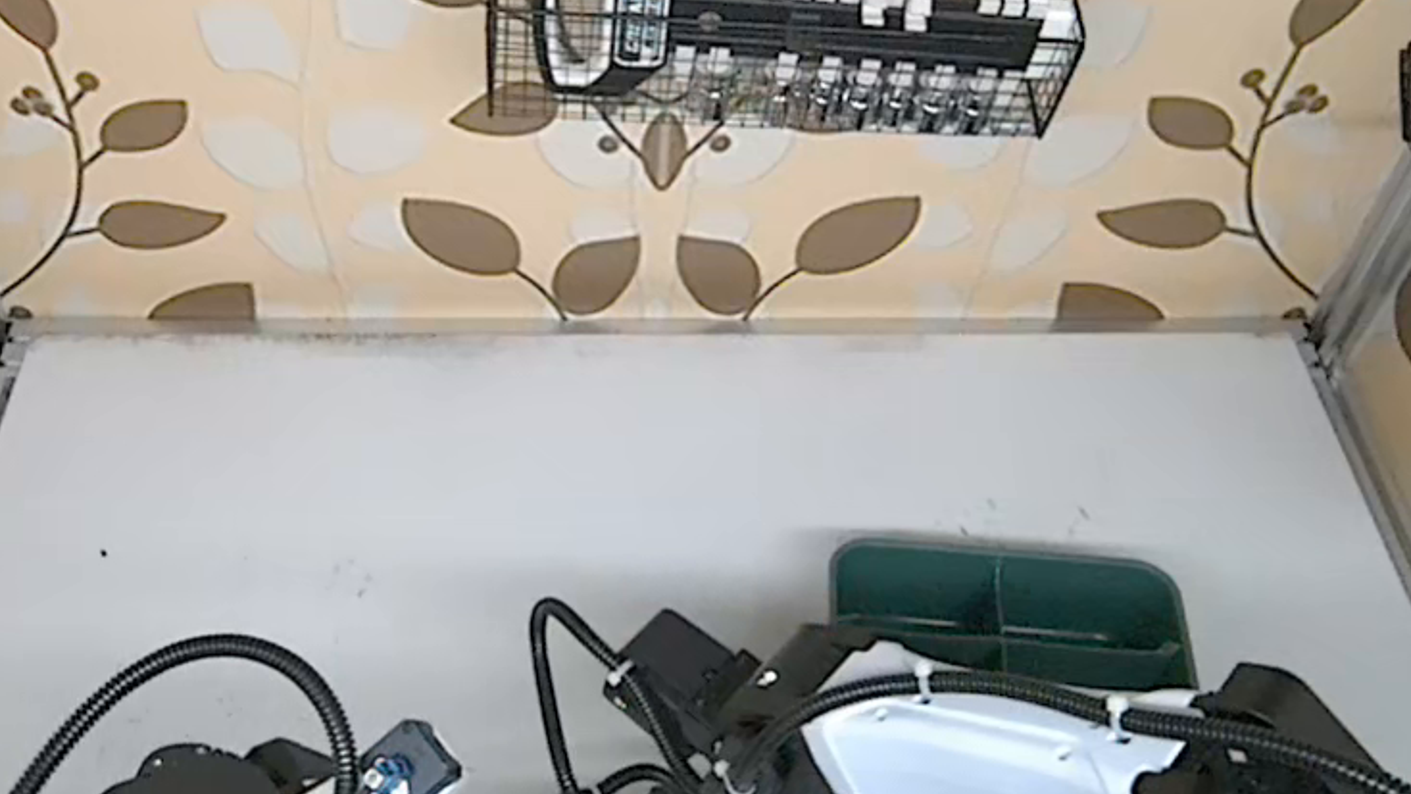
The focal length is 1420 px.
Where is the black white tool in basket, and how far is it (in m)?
(825, 29), 0.840 m
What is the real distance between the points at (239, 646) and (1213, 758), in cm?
38.9
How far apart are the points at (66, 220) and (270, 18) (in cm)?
27.9
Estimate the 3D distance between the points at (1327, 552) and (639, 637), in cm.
62.7
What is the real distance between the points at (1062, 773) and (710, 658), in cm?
23.4
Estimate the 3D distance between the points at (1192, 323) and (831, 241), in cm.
34.4
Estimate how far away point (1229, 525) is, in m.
1.097
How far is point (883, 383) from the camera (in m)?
1.208
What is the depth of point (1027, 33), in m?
0.841
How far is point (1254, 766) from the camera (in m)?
0.544
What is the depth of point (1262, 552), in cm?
107.2
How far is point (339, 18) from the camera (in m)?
1.031
